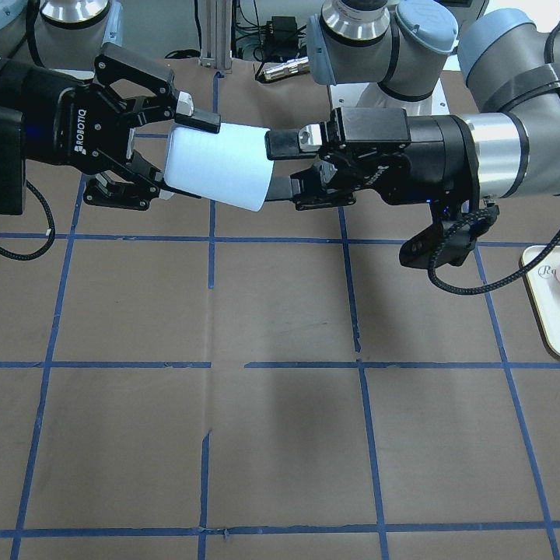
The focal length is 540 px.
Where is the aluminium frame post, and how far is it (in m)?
(216, 15), 1.094 m
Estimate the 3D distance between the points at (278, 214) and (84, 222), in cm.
35.3
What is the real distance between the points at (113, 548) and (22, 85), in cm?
58.5
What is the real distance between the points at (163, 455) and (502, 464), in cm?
49.6
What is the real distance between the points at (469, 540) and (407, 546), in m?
0.086
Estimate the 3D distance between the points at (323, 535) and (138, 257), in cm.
53.0
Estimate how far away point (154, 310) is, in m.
0.898
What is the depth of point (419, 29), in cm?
91.1
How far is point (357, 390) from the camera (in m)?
0.837
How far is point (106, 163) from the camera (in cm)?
46.5
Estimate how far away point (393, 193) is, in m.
0.457
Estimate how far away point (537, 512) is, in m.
0.764
